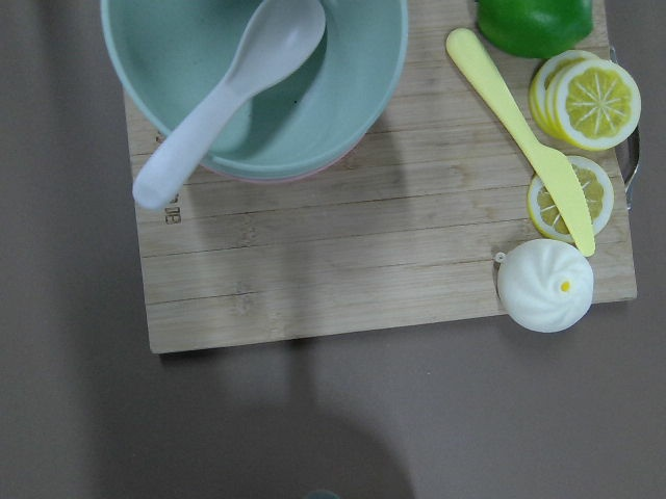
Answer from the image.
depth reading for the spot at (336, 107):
0.27 m.
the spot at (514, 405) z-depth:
0.33 m.
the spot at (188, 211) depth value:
0.32 m.
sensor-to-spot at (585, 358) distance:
0.33 m.
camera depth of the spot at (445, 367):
0.33 m.
